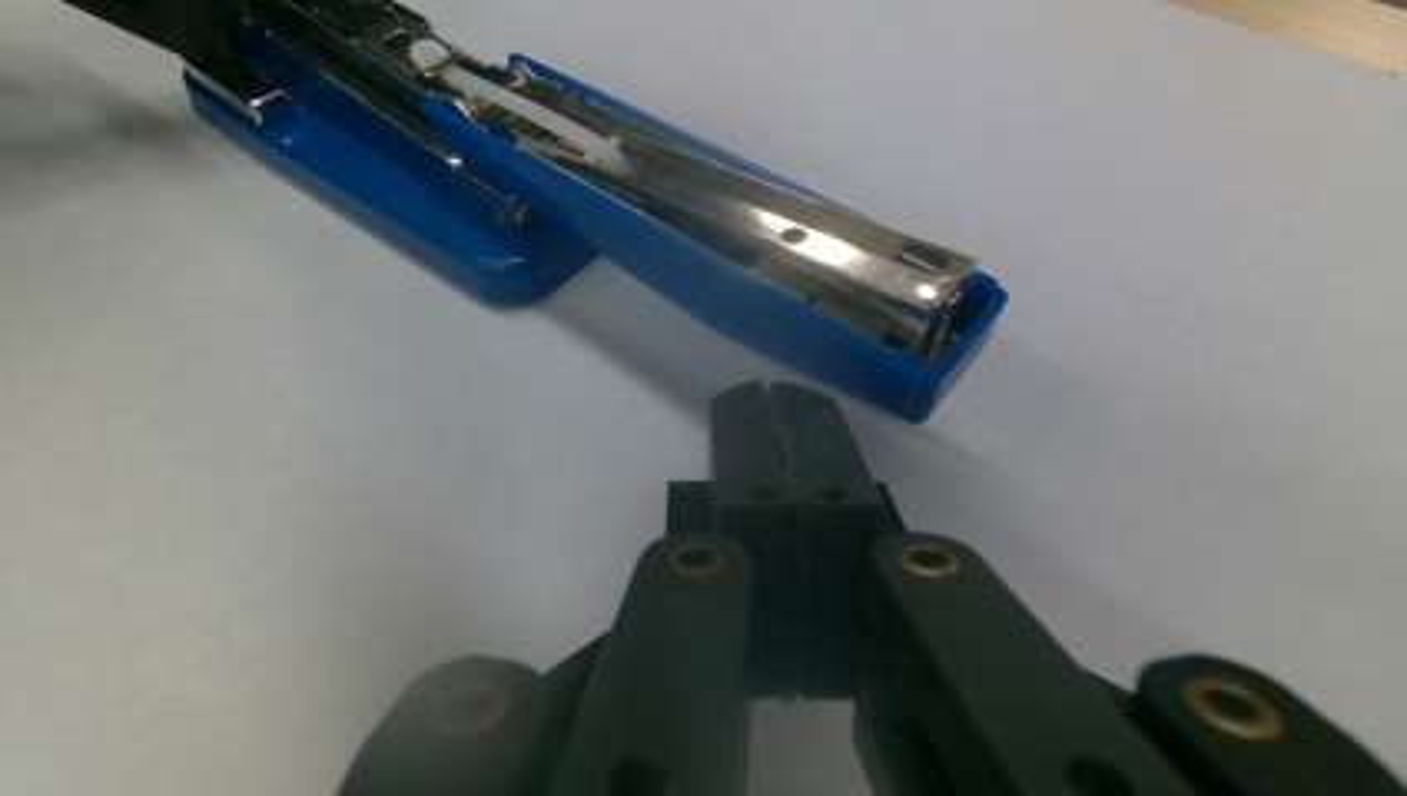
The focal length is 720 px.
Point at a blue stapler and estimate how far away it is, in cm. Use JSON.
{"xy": [496, 167], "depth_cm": 14.2}
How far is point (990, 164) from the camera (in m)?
0.182
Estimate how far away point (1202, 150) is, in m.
0.186
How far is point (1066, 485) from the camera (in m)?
0.129
